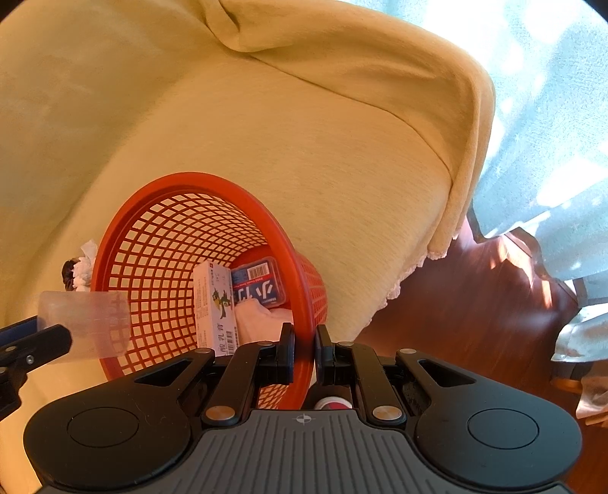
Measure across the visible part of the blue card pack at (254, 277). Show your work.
Actual span ≈ 4.9 cm
Edge pixels: (250, 262), (262, 305)
Span in pixels = sqrt((262 - 250)^2 + (305 - 262)^2) = 45 px
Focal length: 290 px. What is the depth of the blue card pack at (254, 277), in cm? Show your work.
Distance = focal length * actual span / span in pixels = 290 * 4.9 / 45 = 31.6 cm
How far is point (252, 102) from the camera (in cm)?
45.3
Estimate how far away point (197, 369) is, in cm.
8.5
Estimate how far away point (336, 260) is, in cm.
37.1
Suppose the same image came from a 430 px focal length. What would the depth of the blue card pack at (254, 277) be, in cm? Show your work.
Distance = focal length * actual span / span in pixels = 430 * 4.9 / 45 = 46.8 cm
